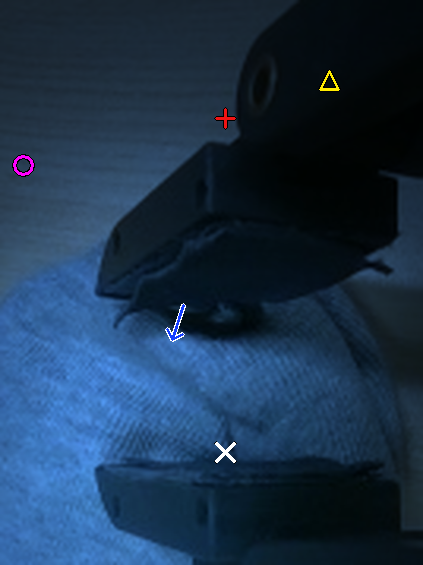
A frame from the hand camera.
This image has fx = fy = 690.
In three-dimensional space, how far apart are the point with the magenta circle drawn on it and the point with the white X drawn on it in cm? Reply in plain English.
That's roughly 7.5 cm.
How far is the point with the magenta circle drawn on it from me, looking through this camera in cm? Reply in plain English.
14.0 cm.
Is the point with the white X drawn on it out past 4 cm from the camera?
yes
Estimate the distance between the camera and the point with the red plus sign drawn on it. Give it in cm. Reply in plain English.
The point with the red plus sign drawn on it sits about 12.4 cm away.
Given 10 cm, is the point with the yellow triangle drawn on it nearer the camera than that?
yes
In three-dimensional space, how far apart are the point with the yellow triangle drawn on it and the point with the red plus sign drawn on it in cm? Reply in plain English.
Somewhere around 5.9 cm.
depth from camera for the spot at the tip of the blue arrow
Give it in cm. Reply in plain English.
10.2 cm, roughly.
